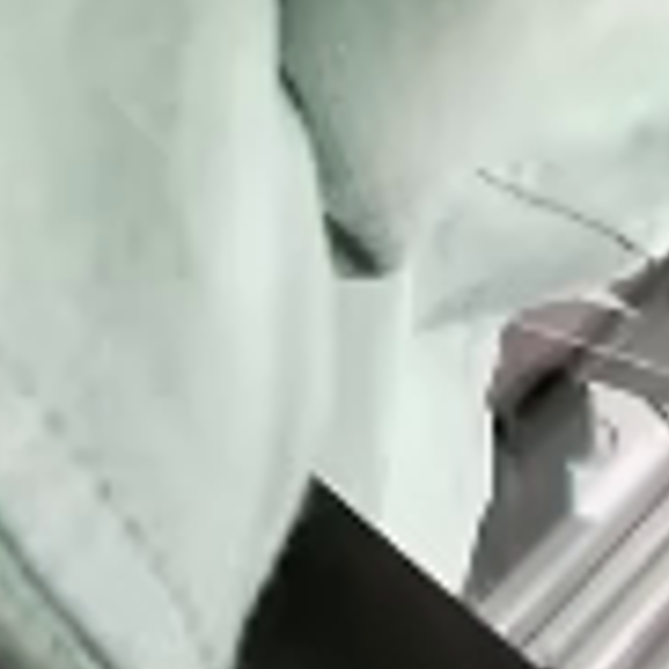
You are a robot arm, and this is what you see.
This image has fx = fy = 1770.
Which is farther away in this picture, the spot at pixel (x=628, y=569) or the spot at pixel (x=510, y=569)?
The spot at pixel (x=628, y=569)

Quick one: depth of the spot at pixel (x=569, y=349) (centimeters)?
47.9 centimetres

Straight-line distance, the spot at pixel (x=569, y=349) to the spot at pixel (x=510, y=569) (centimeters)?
6.0 centimetres

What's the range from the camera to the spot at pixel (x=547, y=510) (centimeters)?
47.9 centimetres

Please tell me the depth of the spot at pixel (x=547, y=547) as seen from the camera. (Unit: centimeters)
48.8 centimetres

